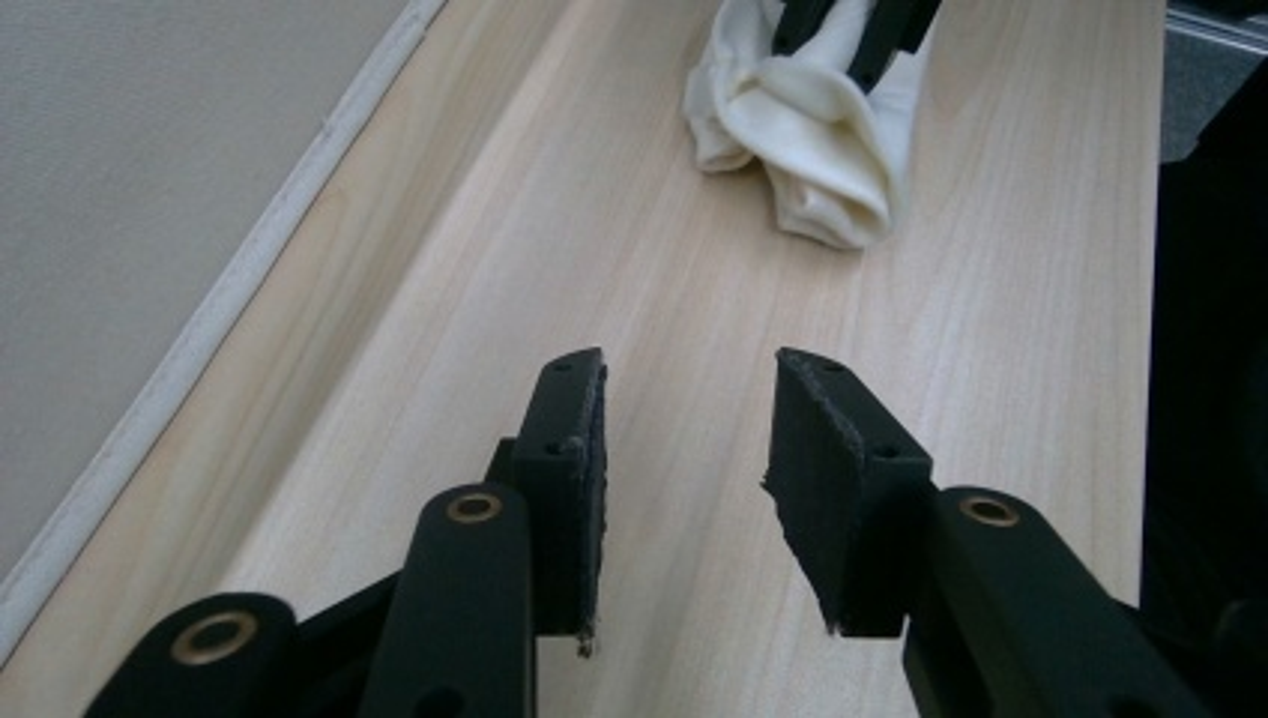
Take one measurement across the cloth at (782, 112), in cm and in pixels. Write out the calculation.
True size ≈ 7.0 cm
Edge pixels: (683, 96), (910, 133)
Apparent size = sqrt((910 - 683)^2 + (133 - 96)^2) = 230 px
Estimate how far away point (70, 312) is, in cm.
13.3
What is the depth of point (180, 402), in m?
0.17
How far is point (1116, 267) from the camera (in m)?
0.19
